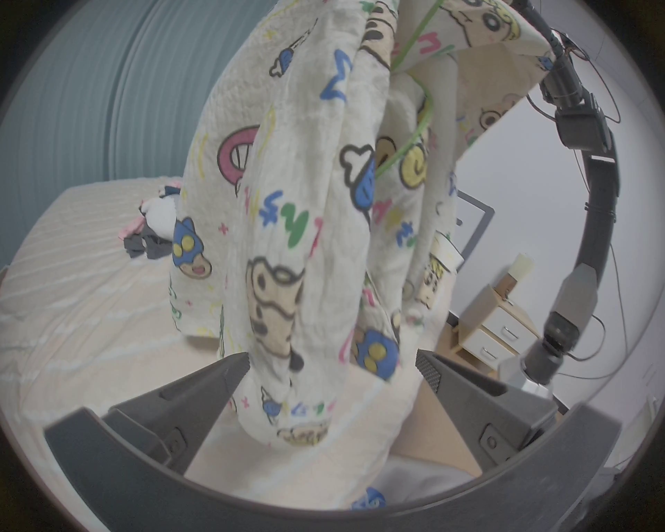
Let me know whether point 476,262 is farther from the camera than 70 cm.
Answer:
yes
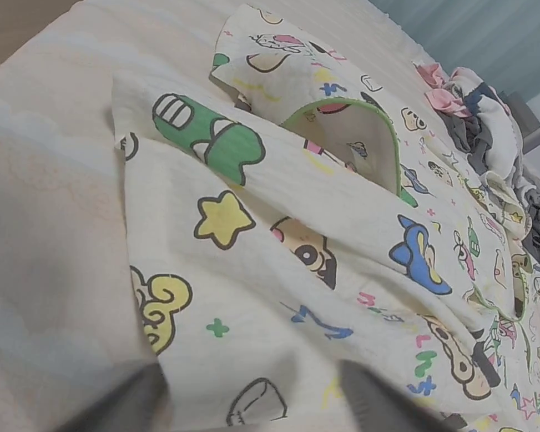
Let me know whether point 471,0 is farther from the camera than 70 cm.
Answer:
yes
